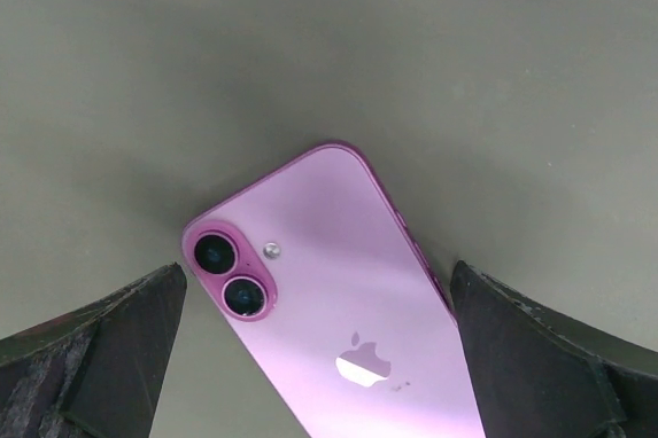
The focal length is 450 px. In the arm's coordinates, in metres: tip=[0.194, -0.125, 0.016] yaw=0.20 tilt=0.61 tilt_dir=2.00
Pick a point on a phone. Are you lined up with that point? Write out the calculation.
Phone: at (312, 267)
Where the gripper would land if it went straight down: (320, 269)
Gap right in the picture ≈ -0.002 m
Gap up in the picture ≈ 0.000 m
Picture right, in the arm's axes = (cos(yaw), sin(yaw)) = (cos(0.20), sin(0.20)) = (0.980, 0.199)
Picture up, in the arm's axes = (-sin(yaw), cos(yaw)) = (-0.199, 0.980)
Move = gap right * picture right + gap up * picture up = -0.002 * (0.980, 0.199) + 0.000 * (-0.199, 0.980) = (-0.002, 0.000) m
Goal = tip + move = (0.194, -0.125) + (-0.002, 0.000) = (0.192, -0.125) m
Length of the move = sqrt((-0.002)^2 + 0.000^2) = 0.002 m
Lined up (within 0.02 m)? 0.002 < 0.02, so yes
